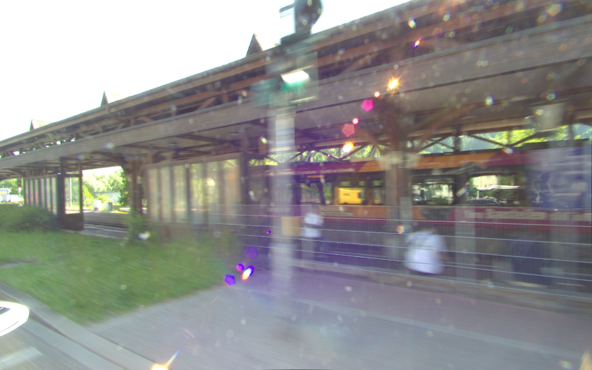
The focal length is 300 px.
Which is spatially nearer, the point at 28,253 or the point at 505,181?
the point at 28,253

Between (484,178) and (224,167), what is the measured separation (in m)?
10.4

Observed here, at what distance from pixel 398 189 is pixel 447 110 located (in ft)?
5.72

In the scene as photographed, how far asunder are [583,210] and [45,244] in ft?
34.6

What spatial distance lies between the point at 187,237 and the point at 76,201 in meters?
8.20

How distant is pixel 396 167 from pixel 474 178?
7786 millimetres

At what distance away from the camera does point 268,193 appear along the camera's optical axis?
7620 millimetres

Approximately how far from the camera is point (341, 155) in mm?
21745

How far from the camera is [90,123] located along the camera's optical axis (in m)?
14.7

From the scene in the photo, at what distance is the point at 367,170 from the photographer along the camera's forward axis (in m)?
14.6

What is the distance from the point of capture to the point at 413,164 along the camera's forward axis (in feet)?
20.4

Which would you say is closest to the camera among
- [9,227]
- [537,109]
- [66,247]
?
[537,109]

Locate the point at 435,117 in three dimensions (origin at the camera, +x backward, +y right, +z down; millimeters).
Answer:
(-6477, 2986, -1497)

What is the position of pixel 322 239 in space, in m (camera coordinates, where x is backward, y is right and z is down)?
(-7.20, 0.63, 1.11)

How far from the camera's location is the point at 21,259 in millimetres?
5976

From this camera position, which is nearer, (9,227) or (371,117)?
(371,117)

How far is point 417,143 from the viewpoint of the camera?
6133 mm

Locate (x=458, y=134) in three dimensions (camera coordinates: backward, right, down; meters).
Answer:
(-17.55, 9.39, -3.12)

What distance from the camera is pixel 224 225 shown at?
689 centimetres

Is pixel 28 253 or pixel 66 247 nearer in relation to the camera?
pixel 28 253

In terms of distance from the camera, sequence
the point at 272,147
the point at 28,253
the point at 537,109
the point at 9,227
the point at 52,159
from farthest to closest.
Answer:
the point at 52,159
the point at 9,227
the point at 272,147
the point at 28,253
the point at 537,109

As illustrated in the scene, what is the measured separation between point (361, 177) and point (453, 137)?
6.18 metres

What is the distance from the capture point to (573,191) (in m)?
3.61
